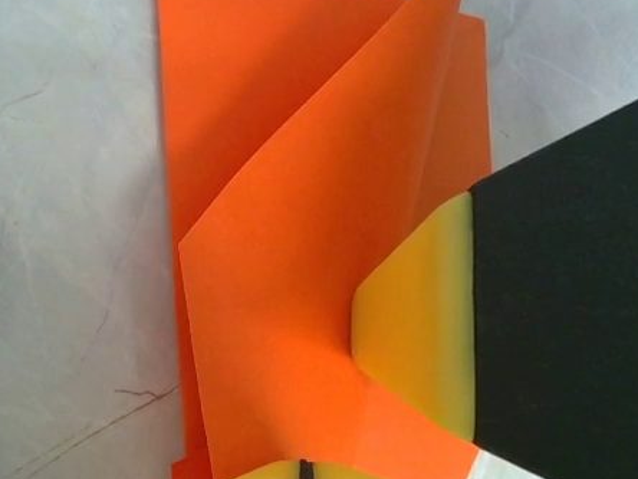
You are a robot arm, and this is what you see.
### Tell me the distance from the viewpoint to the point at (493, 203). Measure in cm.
7.9 centimeters

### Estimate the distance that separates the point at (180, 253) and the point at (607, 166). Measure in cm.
6.9 centimeters

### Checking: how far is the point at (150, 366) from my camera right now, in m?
0.098 meters

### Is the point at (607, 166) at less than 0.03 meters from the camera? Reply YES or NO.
NO

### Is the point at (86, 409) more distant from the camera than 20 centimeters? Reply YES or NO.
NO

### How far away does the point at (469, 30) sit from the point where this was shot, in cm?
15.5 centimeters

